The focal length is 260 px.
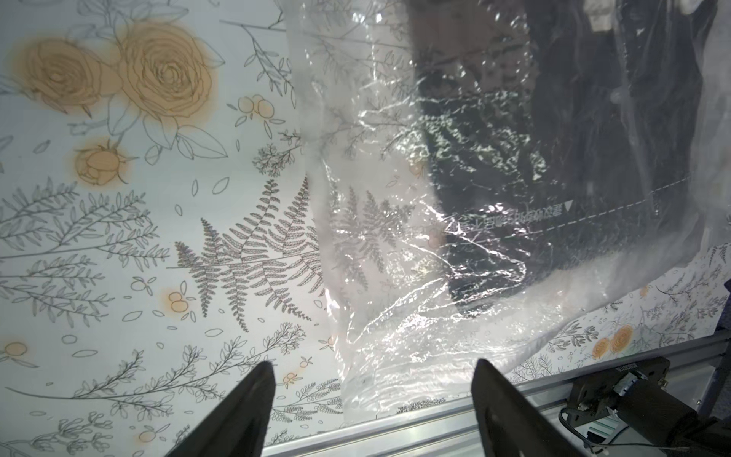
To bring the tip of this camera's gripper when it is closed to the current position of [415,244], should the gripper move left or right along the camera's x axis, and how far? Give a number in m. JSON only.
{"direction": "right", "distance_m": 0.036}

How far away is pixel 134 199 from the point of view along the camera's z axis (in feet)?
0.459

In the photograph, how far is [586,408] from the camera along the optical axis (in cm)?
32.4

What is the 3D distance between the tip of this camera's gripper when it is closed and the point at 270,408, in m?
0.039

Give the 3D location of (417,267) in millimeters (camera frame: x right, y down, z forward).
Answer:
(39, 31, 207)

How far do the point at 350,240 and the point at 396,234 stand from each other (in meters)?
0.036

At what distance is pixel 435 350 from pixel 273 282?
0.514 ft

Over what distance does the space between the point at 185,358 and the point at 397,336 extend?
15.3 centimetres

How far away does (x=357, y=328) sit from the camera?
7.99 inches

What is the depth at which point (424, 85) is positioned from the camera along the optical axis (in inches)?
6.83

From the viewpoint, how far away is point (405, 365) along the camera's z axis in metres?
0.228

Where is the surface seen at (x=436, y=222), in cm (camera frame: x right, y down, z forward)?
(5.3, -0.3, 20.2)

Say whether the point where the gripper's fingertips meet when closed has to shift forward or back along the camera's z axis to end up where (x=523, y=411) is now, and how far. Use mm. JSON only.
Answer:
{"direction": "back", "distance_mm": 26}

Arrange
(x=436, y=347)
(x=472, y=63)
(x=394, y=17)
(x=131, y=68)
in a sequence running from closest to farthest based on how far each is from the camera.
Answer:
(x=131, y=68), (x=394, y=17), (x=472, y=63), (x=436, y=347)

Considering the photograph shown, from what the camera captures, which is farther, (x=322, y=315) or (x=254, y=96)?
(x=322, y=315)

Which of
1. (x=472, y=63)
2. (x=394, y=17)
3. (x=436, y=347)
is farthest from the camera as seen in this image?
(x=436, y=347)

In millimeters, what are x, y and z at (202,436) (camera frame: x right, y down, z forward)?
(-40, 47, 62)

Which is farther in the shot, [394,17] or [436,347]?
[436,347]

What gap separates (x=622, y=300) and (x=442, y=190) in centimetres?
29.8

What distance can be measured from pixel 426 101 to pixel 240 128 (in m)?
0.121

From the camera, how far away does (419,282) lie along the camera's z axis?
21.1 centimetres

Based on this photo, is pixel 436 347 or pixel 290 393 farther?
pixel 436 347

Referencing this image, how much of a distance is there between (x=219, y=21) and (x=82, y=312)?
0.551 feet

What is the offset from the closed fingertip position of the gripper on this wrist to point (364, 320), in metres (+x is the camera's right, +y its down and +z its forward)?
(-0.004, 0.019, 0.107)

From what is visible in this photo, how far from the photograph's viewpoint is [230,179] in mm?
152

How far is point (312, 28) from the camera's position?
14.7 centimetres

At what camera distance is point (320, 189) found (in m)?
0.169
